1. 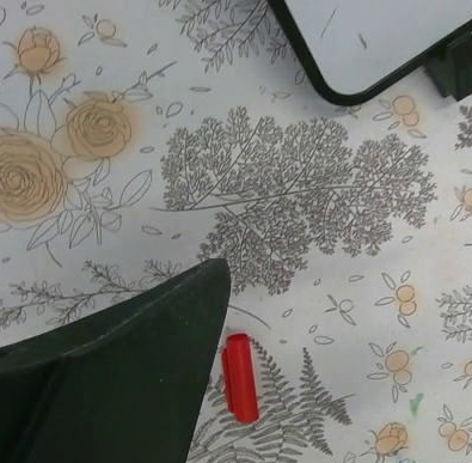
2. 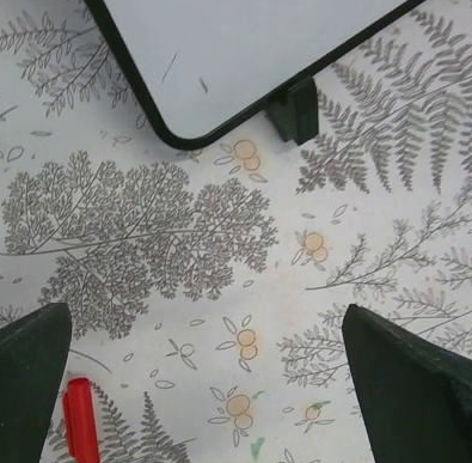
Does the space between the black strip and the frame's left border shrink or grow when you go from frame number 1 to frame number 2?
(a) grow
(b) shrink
b
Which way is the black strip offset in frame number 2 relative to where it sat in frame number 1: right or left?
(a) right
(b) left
b
